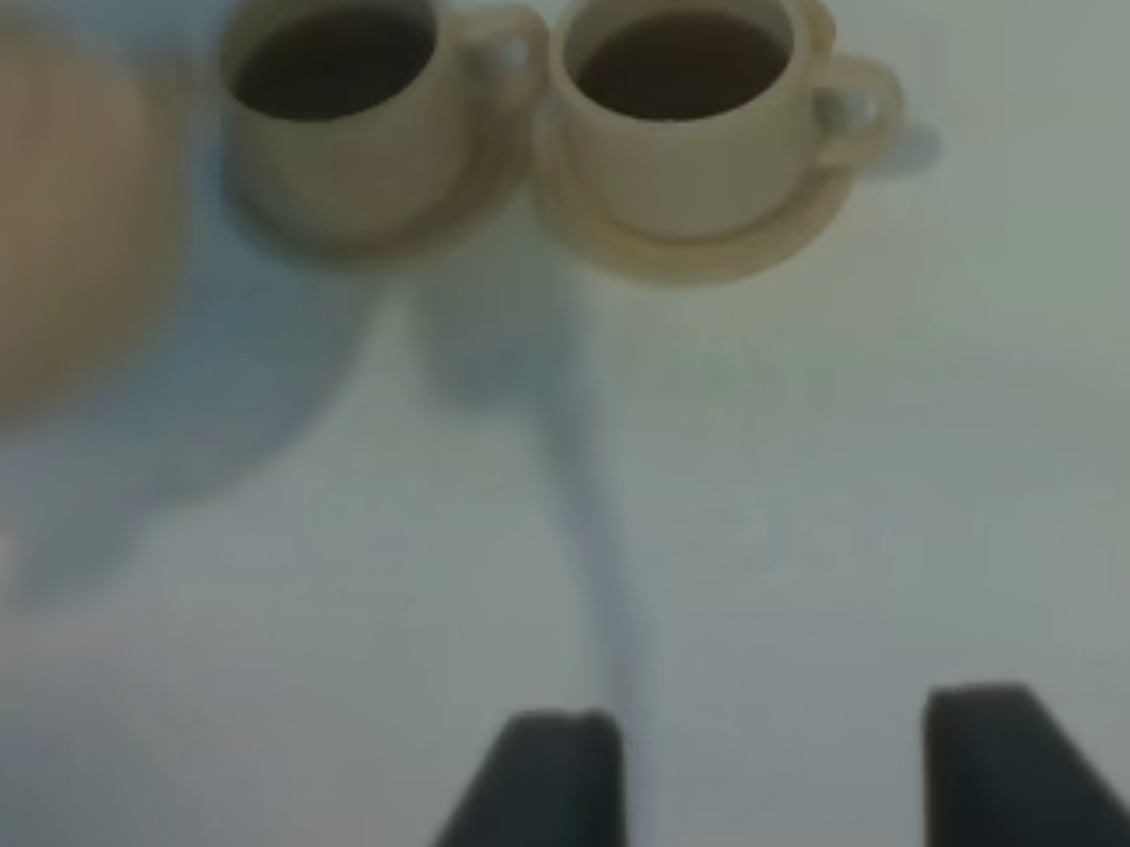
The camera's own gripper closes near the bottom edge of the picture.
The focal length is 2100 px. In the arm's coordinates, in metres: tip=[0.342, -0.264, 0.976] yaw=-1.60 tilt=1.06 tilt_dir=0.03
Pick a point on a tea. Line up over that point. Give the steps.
Tea: at (676, 61)
Spot straight below the gripper: below the picture
Offset right in the picture ≈ -0.022 m
Offset up in the picture ≈ 0.243 m
Picture right, in the arm's axes = (cos(yaw), sin(yaw)) = (cos(-1.60), sin(-1.60)) = (-0.029, -1.000)
Picture up, in the arm's axes = (-sin(yaw), cos(yaw)) = (1.000, -0.029)
Move = offset right × picture right + offset up × picture up = -0.022 × (-0.029, -1.000) + 0.243 × (1.000, -0.029) = (0.244, 0.015) m
Goal = tip + move = (0.342, -0.264) + (0.244, 0.015) = (0.586, -0.249) m
Length of the move = √(0.244² + 0.015²) = 0.244 m
Lined up before the move (within 0.02 m)? 0.244 ≥ 0.02, so no
